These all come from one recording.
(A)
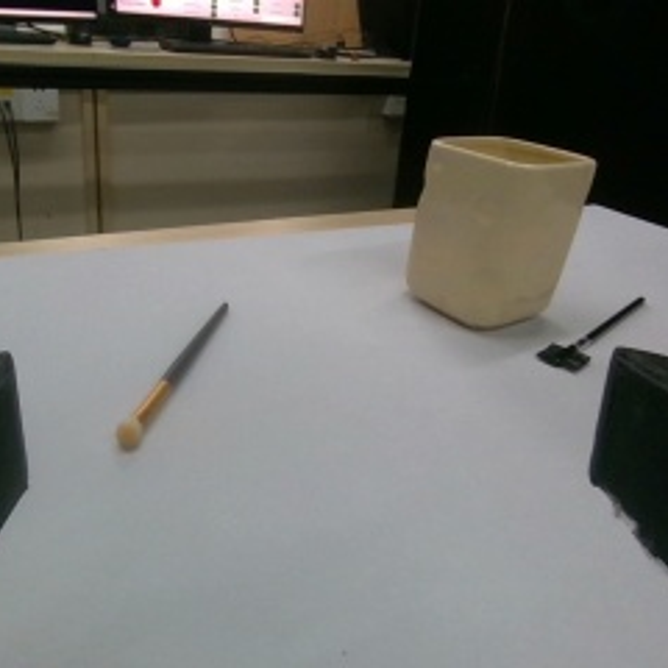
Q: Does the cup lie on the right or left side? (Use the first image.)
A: right
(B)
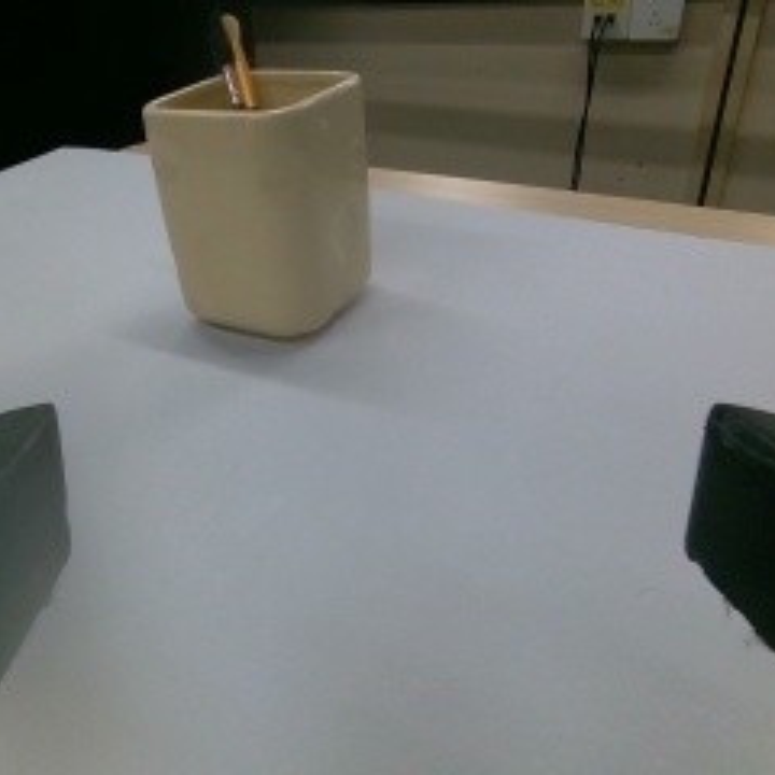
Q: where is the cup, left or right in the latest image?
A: left
